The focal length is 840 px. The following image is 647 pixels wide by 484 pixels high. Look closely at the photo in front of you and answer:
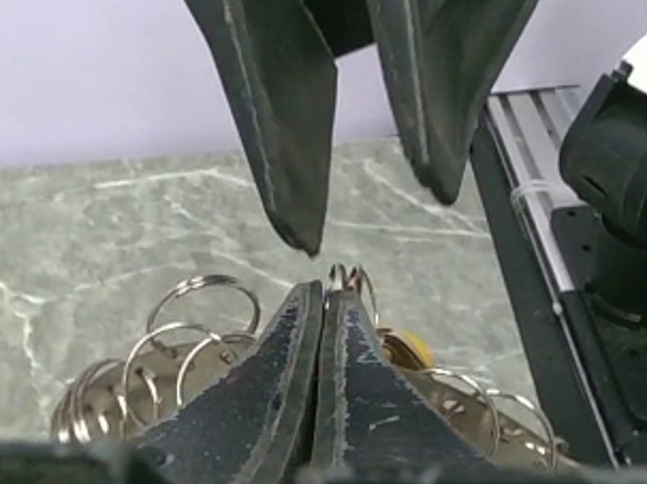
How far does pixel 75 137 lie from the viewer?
770 millimetres

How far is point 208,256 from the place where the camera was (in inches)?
24.07

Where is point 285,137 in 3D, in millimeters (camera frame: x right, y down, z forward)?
(-7, -21, 167)

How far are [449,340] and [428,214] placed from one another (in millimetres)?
135

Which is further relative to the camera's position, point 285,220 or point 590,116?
point 590,116

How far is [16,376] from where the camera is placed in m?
0.531

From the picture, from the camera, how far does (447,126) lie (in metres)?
0.156

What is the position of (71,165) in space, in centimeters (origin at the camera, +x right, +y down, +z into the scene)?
(-21.7, -6.7, 73.0)

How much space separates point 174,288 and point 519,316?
0.772 feet

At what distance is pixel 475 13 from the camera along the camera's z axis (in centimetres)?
18.8

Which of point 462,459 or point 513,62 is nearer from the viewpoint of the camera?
point 462,459

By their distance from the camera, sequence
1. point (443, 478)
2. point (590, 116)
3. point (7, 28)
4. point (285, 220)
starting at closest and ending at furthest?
point (443, 478) < point (285, 220) < point (590, 116) < point (7, 28)

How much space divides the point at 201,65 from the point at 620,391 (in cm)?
44.7

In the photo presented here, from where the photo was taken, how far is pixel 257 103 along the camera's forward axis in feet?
0.535

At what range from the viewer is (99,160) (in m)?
0.730

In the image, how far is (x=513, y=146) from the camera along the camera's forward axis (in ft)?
2.272

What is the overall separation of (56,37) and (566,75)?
0.451 meters

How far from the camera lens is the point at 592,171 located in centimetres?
45.1

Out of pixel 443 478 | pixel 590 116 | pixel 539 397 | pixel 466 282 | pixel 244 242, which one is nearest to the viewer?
pixel 443 478

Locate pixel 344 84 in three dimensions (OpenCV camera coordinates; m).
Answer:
(0.019, -0.138, 0.728)

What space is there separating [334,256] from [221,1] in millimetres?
437

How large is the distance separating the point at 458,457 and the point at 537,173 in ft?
1.986
